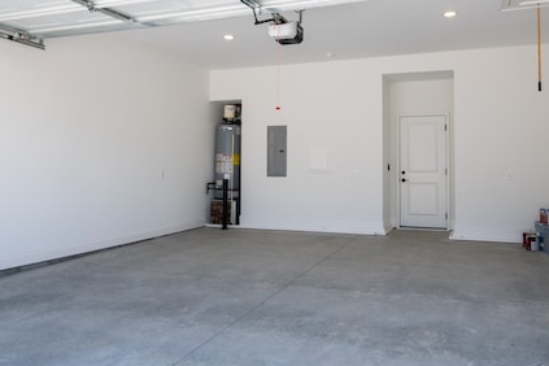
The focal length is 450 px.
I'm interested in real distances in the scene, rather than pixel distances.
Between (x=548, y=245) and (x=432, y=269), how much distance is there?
6.56 ft

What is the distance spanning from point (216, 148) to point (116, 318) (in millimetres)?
5482

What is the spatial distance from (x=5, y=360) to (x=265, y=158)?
5.97 meters

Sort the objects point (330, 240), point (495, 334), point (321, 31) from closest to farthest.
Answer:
point (495, 334), point (321, 31), point (330, 240)

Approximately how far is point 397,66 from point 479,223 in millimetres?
2853

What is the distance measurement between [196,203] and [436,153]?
4.51 meters

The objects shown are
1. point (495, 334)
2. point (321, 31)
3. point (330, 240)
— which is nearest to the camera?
point (495, 334)

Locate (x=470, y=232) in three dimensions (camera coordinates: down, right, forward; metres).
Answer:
(0.78, 3.08, 7.08)

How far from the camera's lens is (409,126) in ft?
27.4

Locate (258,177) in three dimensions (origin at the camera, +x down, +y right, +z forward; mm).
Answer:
(-122, -281, 8572)

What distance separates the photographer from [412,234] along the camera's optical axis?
25.5ft

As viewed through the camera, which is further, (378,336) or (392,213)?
(392,213)

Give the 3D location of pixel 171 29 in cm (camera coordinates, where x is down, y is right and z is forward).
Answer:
(-207, -137, 606)

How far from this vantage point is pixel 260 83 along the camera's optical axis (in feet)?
27.9

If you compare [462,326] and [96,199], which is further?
[96,199]

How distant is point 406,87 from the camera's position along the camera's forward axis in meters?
8.30

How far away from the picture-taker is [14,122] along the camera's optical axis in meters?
5.25

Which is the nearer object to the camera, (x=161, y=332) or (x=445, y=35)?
(x=161, y=332)

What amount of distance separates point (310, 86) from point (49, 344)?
19.9 feet

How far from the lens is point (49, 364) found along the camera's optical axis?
2862 millimetres

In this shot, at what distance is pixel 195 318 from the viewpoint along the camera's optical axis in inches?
145

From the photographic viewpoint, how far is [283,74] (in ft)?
27.2

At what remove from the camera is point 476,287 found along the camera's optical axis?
175 inches
